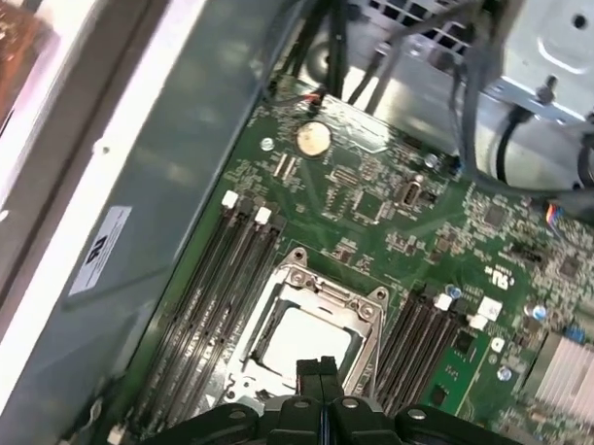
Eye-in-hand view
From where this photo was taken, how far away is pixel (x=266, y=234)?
Roughly 0.23 m from the viewpoint.
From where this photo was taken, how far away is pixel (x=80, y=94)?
Roughly 0.08 m from the viewpoint.
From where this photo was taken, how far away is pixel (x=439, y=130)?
Roughly 0.25 m from the viewpoint.
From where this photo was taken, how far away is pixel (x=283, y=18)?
Roughly 0.21 m from the viewpoint.
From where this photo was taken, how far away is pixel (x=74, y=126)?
Roughly 0.08 m from the viewpoint.
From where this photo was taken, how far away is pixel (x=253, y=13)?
Roughly 0.16 m from the viewpoint.
